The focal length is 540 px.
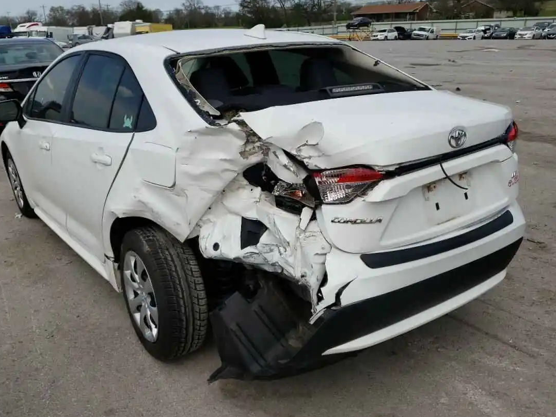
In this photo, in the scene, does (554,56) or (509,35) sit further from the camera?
(509,35)

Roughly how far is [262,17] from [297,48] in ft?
248

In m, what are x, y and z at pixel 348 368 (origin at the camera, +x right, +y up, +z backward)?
(0.39, -0.88, -3.00)

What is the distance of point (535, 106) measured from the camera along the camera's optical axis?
1071 cm

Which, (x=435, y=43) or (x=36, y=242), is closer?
(x=36, y=242)

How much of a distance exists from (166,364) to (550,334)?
2241 mm

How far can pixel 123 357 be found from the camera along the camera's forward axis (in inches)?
124

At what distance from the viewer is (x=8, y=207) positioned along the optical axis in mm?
5871

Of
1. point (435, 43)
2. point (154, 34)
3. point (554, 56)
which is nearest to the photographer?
point (154, 34)

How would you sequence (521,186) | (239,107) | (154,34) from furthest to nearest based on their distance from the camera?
(521,186), (154,34), (239,107)

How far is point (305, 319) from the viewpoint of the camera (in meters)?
2.40

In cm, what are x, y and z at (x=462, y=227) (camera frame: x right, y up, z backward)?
(87, -9, -261)

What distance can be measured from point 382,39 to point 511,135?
57037 millimetres

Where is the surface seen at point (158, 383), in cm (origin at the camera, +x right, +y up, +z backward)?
(-64, -94, -290)

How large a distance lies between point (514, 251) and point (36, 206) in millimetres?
3845

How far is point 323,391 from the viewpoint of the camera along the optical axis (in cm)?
283

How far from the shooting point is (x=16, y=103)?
14.9 ft

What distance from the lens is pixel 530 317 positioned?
343 cm

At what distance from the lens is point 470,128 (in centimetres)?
252

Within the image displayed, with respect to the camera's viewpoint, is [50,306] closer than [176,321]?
No

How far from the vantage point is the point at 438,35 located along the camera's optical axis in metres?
56.0

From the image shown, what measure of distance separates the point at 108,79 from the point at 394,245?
6.76ft

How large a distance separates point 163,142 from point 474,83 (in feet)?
43.5
